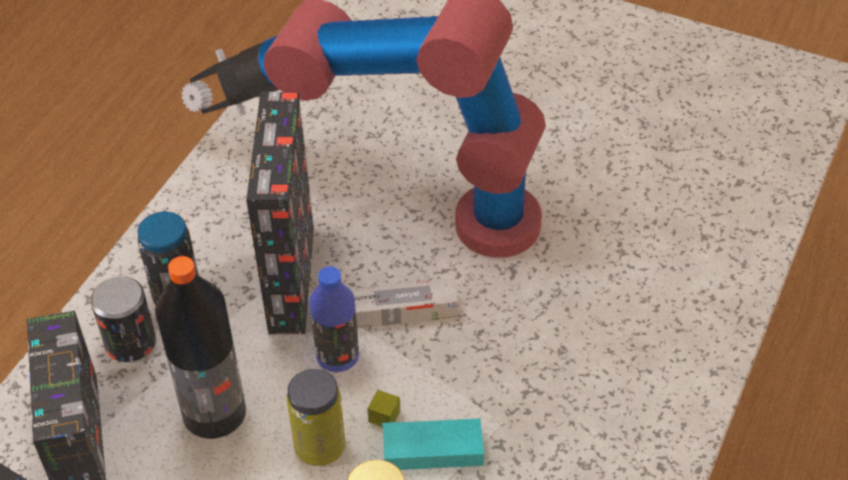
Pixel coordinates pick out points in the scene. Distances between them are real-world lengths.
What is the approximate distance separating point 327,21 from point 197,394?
0.563 metres

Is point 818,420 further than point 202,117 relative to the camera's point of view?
No

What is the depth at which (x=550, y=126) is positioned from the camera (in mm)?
2245

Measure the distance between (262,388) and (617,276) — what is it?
0.550 metres

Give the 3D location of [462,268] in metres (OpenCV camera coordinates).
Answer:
(0.058, 0.043, 2.047)

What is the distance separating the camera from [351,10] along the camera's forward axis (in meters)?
2.448

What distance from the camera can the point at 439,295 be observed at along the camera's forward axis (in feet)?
6.440

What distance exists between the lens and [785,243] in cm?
207.1

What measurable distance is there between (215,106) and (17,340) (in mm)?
1028

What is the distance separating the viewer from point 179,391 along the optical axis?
178.9cm

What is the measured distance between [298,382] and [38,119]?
5.984 feet

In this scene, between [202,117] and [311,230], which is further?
[202,117]

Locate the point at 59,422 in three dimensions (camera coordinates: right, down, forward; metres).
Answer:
(-0.451, 0.226, 1.693)

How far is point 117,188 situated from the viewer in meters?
3.172

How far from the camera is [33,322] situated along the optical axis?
1797 mm

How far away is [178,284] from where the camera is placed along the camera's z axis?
65.01 inches

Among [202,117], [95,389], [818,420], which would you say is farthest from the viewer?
[202,117]
